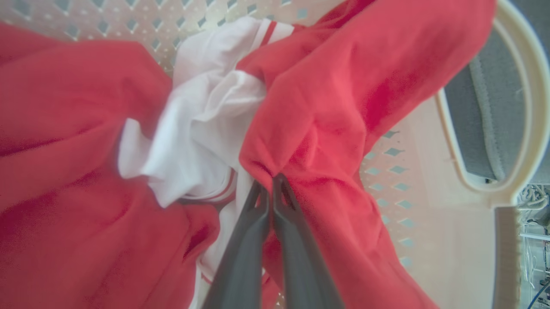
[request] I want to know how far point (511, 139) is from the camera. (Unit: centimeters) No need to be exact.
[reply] Looks like 20 centimeters.
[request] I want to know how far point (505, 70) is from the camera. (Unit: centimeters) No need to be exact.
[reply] Looks like 18 centimeters.
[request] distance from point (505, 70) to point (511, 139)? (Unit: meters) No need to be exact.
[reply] 0.07 meters or so.
